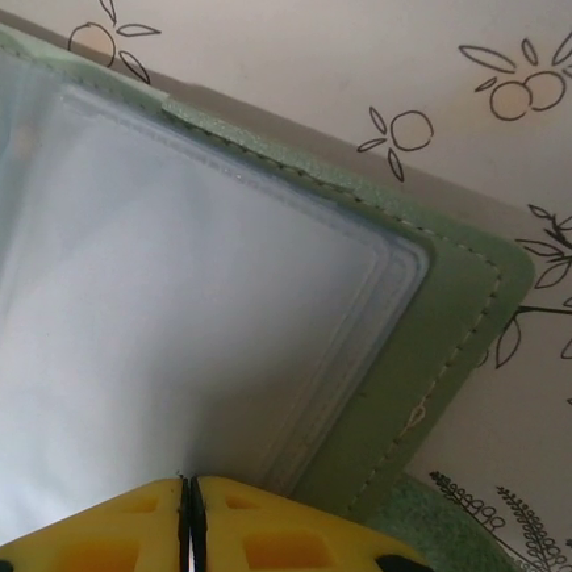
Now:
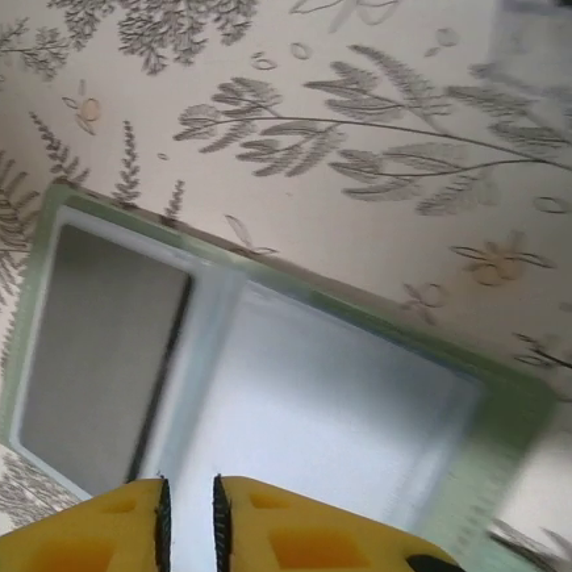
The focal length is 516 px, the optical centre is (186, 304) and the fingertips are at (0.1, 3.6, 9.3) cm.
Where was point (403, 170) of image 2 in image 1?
out of view
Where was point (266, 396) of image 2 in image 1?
[95, 278]
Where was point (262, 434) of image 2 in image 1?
[86, 336]
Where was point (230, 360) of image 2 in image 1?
[34, 221]
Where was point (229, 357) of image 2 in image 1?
[31, 214]
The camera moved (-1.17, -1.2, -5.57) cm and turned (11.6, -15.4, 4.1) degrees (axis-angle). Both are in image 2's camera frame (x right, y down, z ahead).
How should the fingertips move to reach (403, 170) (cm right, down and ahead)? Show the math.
Match in image 1: out of view, so can't triangulate
Estimated depth ~ 12.4 cm
Right of the camera = (x - centre x) * depth / focal length = (403 - 186) * 12.4 / 516 = 5.2 cm
Down from the camera = (y - centre y) * depth / focal length = (170 - 304) * 12.4 / 516 = -3.2 cm
Offset = (right, down, depth) - fingertips = (5.2, -3.2, 12.4) - (0.1, 3.6, 9.3) = (5.1, -6.8, 3.1) cm
Between the fingers? no
